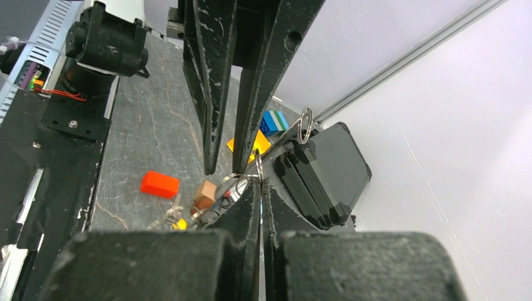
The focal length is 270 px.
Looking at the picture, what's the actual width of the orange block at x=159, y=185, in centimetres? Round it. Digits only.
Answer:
3
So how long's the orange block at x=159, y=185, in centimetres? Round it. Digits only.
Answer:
6
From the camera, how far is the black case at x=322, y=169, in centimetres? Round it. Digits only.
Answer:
63
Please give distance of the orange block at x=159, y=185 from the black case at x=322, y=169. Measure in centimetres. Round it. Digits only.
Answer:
36
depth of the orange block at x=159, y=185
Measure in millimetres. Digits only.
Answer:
414
